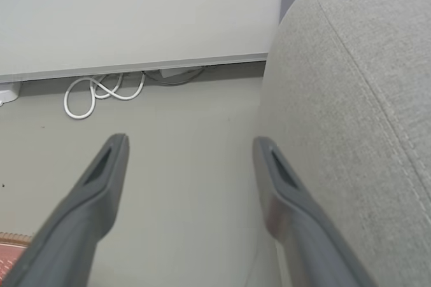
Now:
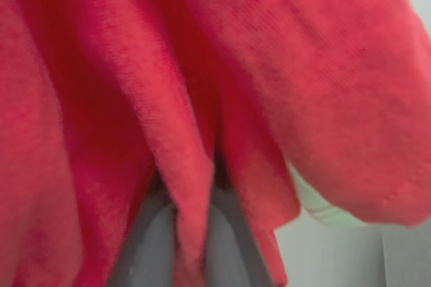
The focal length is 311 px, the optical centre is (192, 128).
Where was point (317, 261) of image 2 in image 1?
[216, 185]
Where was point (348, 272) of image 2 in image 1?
[247, 188]
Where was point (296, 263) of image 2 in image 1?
[196, 193]
